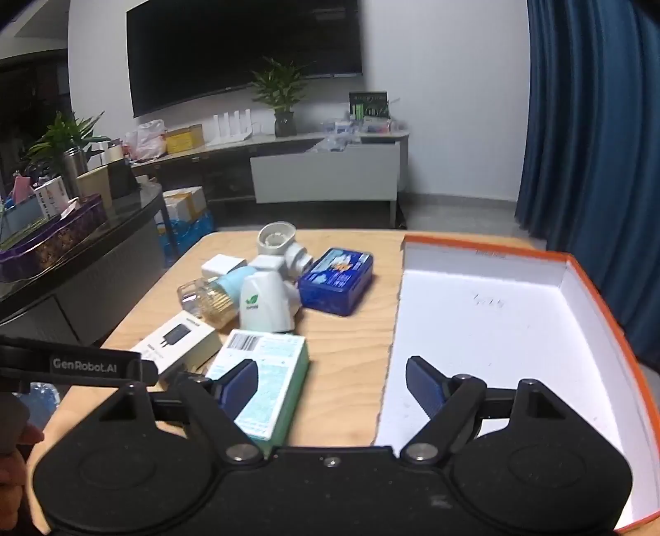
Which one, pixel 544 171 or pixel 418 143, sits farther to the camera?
pixel 418 143

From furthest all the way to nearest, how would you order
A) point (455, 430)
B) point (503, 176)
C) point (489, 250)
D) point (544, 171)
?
1. point (503, 176)
2. point (544, 171)
3. point (489, 250)
4. point (455, 430)

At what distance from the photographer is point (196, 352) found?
0.760ft

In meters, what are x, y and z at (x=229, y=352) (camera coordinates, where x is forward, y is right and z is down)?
(0.227, -0.080, 0.048)

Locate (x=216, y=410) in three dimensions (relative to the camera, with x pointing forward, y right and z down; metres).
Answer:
(0.072, -0.030, 0.031)

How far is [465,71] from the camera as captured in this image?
46.04 inches

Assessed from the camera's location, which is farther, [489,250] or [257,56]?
[257,56]

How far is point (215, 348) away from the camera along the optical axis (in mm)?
252

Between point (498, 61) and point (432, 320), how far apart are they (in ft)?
5.371

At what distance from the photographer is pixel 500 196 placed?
59.40 inches

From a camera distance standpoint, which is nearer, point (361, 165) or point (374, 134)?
point (361, 165)

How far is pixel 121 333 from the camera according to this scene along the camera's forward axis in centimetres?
25.7

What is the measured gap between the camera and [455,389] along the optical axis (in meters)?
0.092

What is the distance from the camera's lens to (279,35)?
1120 mm

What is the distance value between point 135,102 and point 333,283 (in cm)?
197.7

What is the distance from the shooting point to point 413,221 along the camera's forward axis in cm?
169.3

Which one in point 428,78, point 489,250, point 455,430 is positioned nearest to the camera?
point 455,430

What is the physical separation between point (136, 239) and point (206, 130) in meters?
1.216

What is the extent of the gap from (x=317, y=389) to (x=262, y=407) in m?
0.060

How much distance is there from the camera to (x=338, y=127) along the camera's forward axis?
1.411 m

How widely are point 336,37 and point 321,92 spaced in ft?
1.063

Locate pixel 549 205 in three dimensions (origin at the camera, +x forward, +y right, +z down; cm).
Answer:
(116.5, 104.2, -40.7)

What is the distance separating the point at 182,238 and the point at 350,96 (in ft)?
3.483
